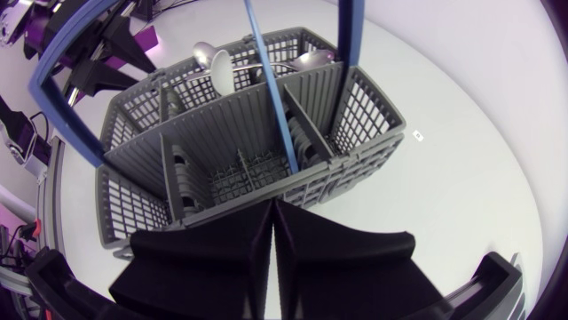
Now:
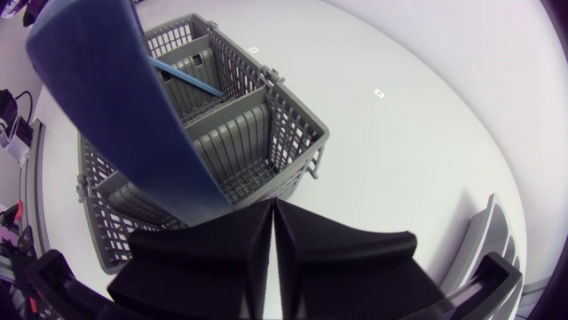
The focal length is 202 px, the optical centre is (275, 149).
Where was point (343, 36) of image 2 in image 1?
[381, 60]
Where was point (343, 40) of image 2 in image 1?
[381, 66]
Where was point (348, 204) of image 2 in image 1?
hidden
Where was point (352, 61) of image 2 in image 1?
[391, 95]
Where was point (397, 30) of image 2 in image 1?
[437, 52]
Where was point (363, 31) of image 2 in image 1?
[402, 53]
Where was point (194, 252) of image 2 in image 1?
on the gripper
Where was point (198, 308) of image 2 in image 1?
on the gripper
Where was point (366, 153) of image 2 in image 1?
[397, 215]
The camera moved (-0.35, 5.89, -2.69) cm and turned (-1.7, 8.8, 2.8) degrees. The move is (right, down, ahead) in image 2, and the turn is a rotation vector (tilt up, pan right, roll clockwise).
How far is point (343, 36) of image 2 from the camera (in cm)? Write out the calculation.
In image 1: (381, 60)
Lens distortion: too large to triangulate
Depth by eye ≈ 39.1 cm
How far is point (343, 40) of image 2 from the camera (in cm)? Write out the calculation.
In image 1: (381, 66)
Lens distortion: too large to triangulate
Depth by eye ≈ 37.9 cm
